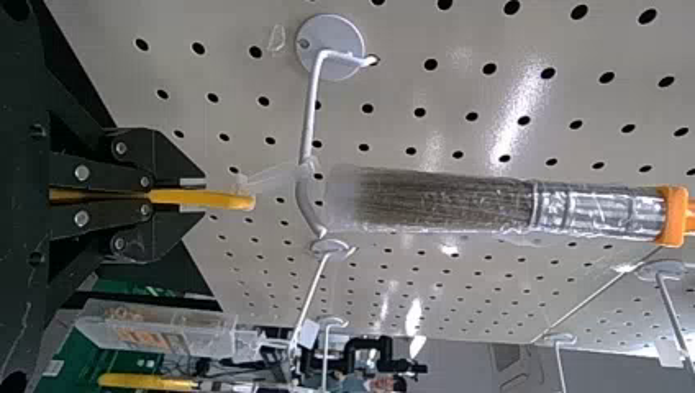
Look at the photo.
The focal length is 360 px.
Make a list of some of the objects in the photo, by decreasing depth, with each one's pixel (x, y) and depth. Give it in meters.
- white metal hook: [558, 339], 0.439 m
- white metal hook: [325, 251], 0.308 m
- white metal hook: [658, 271], 0.299 m
- clear plastic box: [109, 325], 0.228 m
- yellow handled tool: [231, 200], 0.128 m
- white metal hook: [302, 187], 0.120 m
- yellow handled tool: [358, 198], 0.115 m

